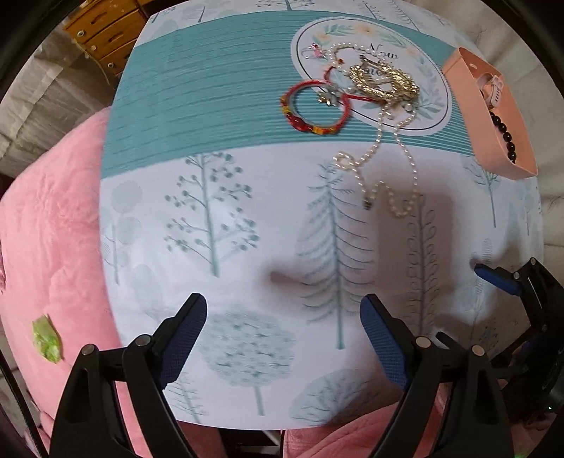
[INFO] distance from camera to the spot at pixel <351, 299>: 0.171 m.
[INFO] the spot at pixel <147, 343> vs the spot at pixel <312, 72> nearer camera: The spot at pixel <147, 343>.
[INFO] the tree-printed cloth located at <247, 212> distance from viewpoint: 0.172 m.
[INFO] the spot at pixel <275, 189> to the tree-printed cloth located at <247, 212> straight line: 0.029 m.
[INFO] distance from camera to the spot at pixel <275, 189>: 0.172 m.
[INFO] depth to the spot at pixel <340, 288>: 0.171 m.
